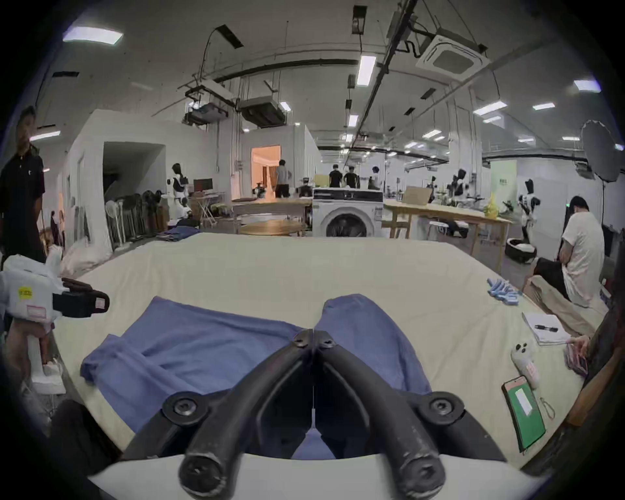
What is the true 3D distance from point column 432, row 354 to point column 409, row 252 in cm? Approximately 64.6 centimetres.
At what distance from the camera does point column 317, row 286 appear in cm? Roughly 54.5 centimetres.
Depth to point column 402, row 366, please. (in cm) Approximately 23.9 centimetres.
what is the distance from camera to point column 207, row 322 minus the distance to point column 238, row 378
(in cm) The gap is 10.9 centimetres.
